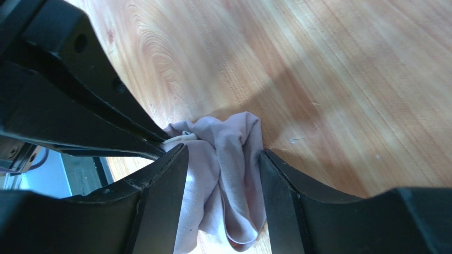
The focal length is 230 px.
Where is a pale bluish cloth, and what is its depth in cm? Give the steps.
Pixel: (223, 210)
Edges: (209, 116), (222, 241)
Span in pixels = √((222 − 209)² + (241 − 116)²) = 126 px
True span ≈ 9.3 cm
Distance from the camera = focal length × true span / span in pixels = 230 × 9.3 / 126 = 17.0 cm
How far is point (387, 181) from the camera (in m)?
0.11
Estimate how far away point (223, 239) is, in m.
0.17
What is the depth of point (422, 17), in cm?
9.8
